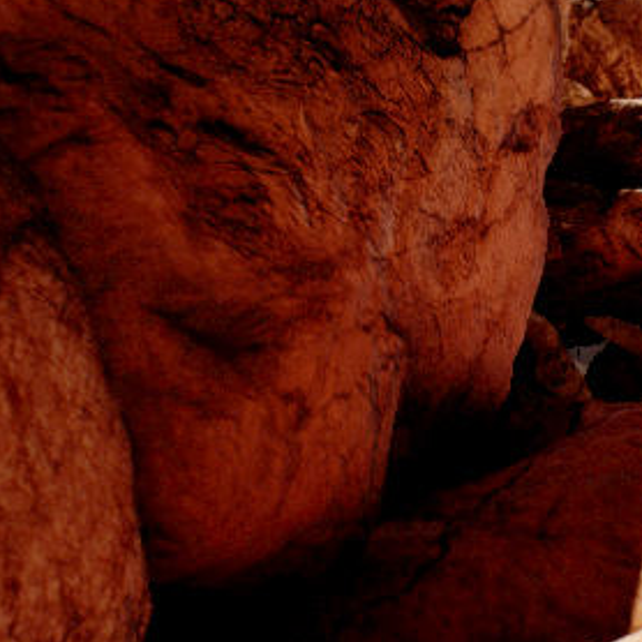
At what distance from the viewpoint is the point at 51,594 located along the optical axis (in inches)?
244

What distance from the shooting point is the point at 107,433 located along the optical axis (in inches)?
281

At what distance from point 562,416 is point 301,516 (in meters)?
6.66

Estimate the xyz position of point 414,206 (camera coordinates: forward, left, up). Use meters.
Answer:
(11.88, -1.56, 1.90)

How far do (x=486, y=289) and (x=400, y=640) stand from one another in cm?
692

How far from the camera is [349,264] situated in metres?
9.69

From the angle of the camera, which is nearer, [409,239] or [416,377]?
[409,239]

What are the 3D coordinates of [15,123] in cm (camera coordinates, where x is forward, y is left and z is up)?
(735, 282, 193)

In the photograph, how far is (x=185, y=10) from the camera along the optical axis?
930 cm

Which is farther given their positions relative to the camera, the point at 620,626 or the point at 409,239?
the point at 409,239

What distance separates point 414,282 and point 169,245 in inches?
211

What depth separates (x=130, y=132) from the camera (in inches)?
291

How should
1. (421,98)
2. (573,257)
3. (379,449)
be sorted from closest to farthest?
1. (379,449)
2. (421,98)
3. (573,257)

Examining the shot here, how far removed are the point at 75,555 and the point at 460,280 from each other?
8895 millimetres

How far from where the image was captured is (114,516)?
6.96 m

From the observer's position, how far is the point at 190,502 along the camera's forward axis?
7932 millimetres

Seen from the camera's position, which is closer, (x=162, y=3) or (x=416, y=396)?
(x=162, y=3)

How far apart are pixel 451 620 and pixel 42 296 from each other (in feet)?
20.9

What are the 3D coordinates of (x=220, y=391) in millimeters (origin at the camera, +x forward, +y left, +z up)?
(7816, 902, -601)

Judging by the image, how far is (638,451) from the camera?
423 inches

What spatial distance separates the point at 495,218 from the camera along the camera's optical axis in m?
14.6

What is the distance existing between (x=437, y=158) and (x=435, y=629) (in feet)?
23.0

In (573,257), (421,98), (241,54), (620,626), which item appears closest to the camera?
(620,626)
